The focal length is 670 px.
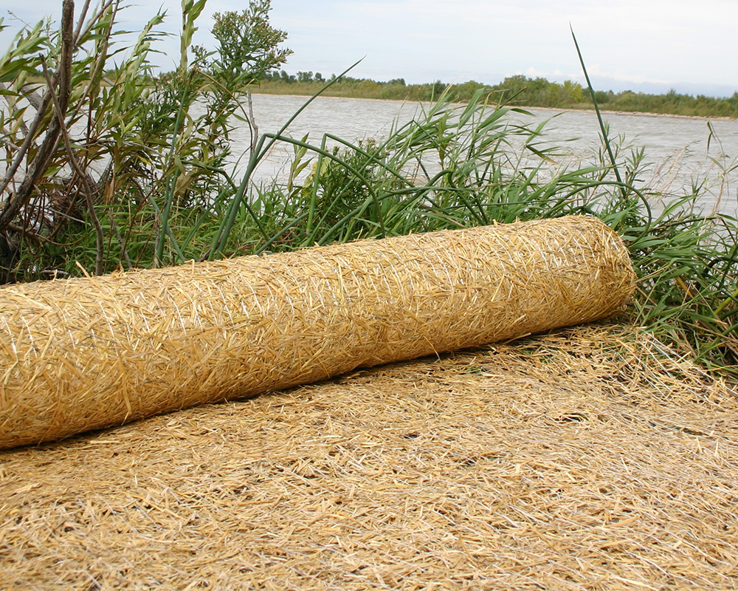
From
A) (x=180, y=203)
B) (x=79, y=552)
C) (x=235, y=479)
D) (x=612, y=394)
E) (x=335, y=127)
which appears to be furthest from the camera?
(x=335, y=127)

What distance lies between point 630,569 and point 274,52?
229 cm

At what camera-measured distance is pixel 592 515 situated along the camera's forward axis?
137 cm

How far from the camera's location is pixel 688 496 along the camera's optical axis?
148 centimetres

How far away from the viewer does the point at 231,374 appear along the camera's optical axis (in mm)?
1820

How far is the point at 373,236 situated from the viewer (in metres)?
2.70

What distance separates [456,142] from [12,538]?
248cm

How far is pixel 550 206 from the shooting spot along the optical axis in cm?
305

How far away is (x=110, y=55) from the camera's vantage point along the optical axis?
2.19 m

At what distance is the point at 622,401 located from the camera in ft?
6.72

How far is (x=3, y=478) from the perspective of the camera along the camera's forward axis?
4.83 ft

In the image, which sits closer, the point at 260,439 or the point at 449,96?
the point at 260,439

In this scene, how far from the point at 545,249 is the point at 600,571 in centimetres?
132

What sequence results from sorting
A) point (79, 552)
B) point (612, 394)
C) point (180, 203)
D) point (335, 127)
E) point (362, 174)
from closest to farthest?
point (79, 552) → point (612, 394) → point (362, 174) → point (180, 203) → point (335, 127)

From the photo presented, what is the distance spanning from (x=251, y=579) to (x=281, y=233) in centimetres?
143

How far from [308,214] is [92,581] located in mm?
1795

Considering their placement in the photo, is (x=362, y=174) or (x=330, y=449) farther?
(x=362, y=174)

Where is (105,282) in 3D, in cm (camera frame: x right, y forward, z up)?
(-71, 181, 3)

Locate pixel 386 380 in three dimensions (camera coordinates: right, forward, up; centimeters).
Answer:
(5, 207, -26)

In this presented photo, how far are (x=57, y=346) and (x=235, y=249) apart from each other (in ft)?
4.47

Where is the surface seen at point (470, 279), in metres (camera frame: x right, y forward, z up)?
(0.33, 2.16, 0.05)

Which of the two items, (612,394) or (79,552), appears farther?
(612,394)

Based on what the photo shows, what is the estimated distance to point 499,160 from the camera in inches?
133
